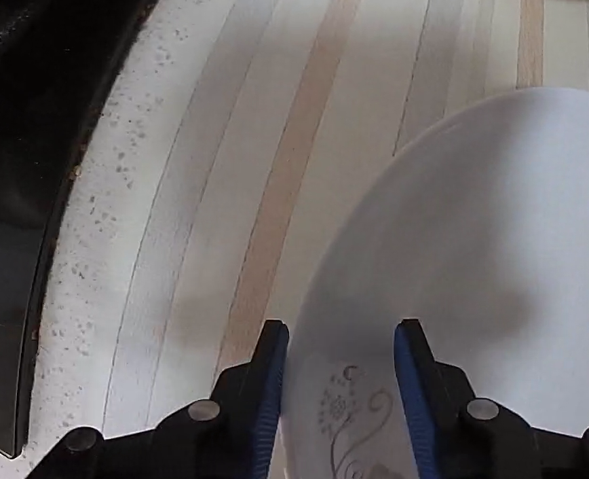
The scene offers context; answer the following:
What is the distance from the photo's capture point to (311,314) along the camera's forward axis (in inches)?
4.30

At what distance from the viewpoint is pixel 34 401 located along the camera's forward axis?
0.159m

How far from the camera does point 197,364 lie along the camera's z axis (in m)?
0.160

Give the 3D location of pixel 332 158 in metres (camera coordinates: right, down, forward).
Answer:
(0.015, -0.033, 0.167)

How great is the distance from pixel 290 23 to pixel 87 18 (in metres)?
0.106

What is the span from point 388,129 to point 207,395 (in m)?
0.134

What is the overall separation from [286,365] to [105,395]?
0.343ft

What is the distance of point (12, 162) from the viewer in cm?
16.5

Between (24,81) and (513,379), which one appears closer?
(513,379)

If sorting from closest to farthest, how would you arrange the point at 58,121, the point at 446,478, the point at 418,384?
the point at 446,478, the point at 418,384, the point at 58,121

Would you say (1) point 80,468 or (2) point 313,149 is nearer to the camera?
(1) point 80,468

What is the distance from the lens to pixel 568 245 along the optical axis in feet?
0.457

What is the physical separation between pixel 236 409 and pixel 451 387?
46mm

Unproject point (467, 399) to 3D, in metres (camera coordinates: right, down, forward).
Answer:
(0.036, 0.034, 0.078)

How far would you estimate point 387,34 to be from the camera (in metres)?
0.172

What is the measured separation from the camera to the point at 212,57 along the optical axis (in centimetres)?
17.2

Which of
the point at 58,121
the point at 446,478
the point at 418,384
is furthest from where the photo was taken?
the point at 58,121

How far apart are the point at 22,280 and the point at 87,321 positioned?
1.52 inches

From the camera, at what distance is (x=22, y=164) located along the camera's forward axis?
0.164m

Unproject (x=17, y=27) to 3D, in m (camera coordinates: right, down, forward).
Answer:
(-0.146, -0.104, 0.157)

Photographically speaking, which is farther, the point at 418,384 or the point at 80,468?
the point at 418,384

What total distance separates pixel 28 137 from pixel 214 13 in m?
0.108

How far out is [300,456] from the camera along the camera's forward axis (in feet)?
0.331
